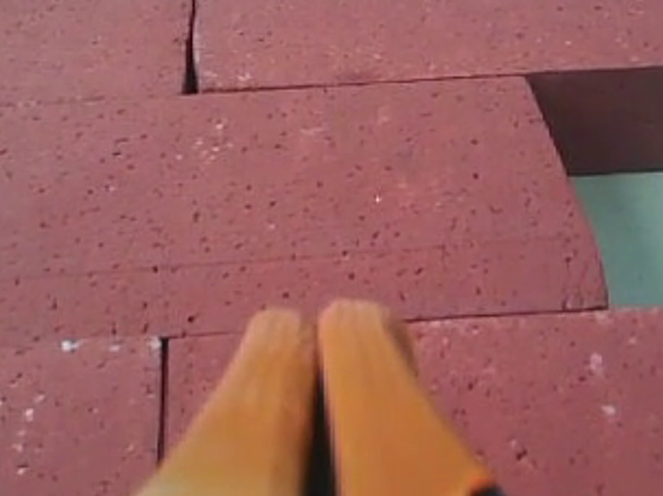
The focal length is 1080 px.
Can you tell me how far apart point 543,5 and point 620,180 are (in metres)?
0.076

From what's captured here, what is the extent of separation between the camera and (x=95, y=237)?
328 mm

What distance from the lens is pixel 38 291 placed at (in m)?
0.311

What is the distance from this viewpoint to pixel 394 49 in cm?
40.4

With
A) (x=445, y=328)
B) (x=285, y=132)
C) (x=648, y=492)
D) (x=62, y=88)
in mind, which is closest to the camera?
(x=648, y=492)

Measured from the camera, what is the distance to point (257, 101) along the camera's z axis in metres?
0.380

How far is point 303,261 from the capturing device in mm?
317

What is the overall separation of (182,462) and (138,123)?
0.975 ft

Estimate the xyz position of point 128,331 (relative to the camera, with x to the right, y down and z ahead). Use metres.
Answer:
(-0.055, 0.022, 0.299)

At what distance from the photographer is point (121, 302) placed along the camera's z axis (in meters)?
0.307

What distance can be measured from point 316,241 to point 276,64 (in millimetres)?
102

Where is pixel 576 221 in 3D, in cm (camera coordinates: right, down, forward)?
(7.4, -0.8, 32.7)

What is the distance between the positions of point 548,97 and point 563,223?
0.086 m

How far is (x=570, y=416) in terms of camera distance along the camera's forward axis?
27.4cm

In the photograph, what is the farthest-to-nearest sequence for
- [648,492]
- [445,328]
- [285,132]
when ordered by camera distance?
[285,132]
[445,328]
[648,492]

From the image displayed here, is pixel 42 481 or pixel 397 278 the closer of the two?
pixel 42 481

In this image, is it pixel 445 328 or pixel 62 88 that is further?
pixel 62 88

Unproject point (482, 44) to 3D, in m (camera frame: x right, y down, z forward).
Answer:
(0.058, -0.077, 0.405)

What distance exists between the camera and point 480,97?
1.242 feet

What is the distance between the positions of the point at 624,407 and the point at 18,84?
24.5cm

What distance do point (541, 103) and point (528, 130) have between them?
0.040 meters

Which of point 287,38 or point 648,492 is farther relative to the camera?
point 287,38

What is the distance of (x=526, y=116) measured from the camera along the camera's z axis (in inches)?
14.51
